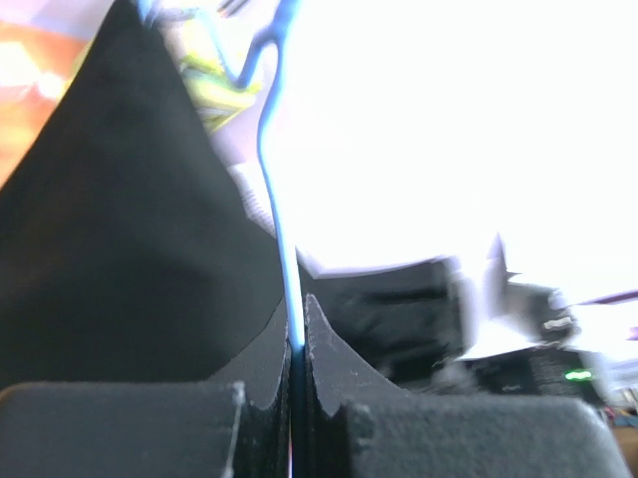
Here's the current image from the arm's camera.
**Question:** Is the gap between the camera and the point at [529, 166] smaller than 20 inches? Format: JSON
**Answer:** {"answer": false}

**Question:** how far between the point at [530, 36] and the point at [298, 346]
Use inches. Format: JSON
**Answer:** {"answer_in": 32.7}

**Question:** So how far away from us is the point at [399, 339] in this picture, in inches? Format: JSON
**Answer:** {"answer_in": 9.5}

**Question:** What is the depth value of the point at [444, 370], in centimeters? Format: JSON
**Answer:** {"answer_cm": 24.8}

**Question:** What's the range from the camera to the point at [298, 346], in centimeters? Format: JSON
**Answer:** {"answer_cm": 9.7}

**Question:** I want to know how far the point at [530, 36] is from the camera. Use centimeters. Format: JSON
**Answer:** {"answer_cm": 74.6}

